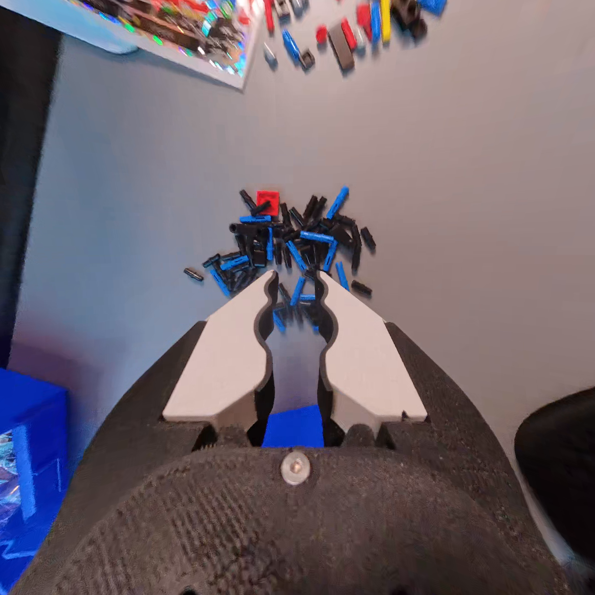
Query: Estimate depth: pixel (141, 103).
Options: 18.0 centimetres | 10.2 centimetres
Result: 18.0 centimetres
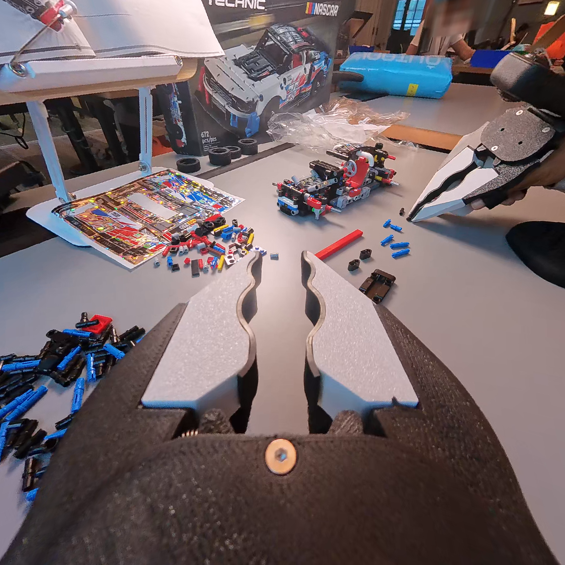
Query: Estimate depth: pixel (239, 415).
Options: 34.1 centimetres | 17.7 centimetres
Result: 17.7 centimetres
